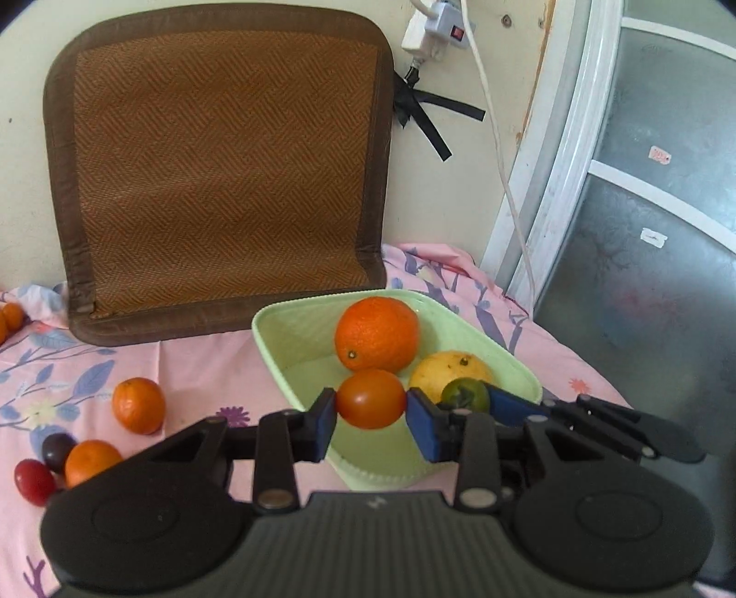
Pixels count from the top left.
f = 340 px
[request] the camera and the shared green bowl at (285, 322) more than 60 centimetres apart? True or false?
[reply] False
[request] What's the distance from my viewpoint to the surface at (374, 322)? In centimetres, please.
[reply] The surface at (374, 322) sits about 25.2 centimetres away.
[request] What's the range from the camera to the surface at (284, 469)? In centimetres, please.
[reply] That's 7.1 centimetres.
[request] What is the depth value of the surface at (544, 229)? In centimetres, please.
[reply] I'd say 49.1 centimetres.
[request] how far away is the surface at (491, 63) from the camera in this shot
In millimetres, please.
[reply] Depth: 384 millimetres.
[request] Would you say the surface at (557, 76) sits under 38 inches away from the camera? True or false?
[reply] True
